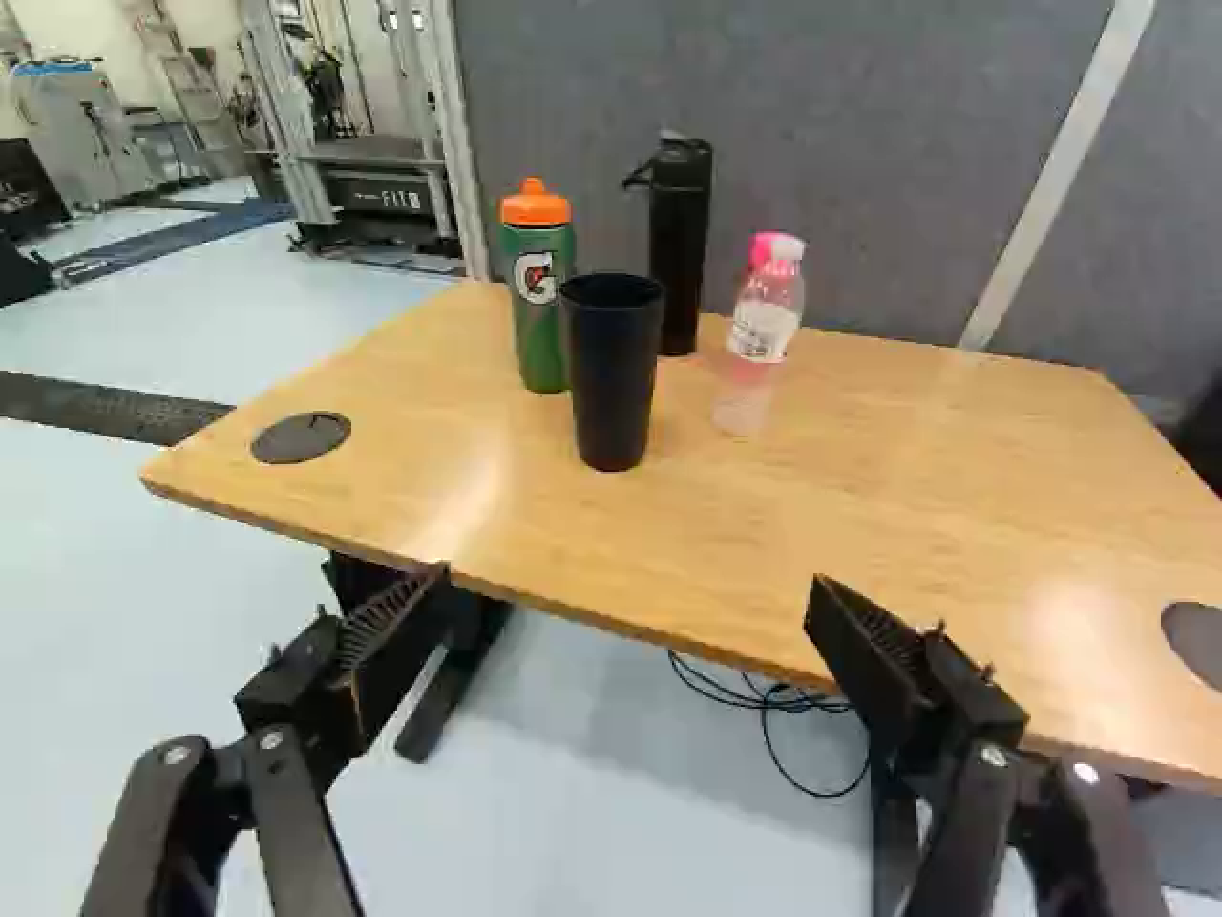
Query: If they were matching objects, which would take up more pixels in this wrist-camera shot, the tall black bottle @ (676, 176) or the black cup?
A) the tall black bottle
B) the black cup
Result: B)
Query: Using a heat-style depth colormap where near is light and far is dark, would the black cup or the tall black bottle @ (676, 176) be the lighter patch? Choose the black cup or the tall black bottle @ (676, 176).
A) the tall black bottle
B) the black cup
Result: B)
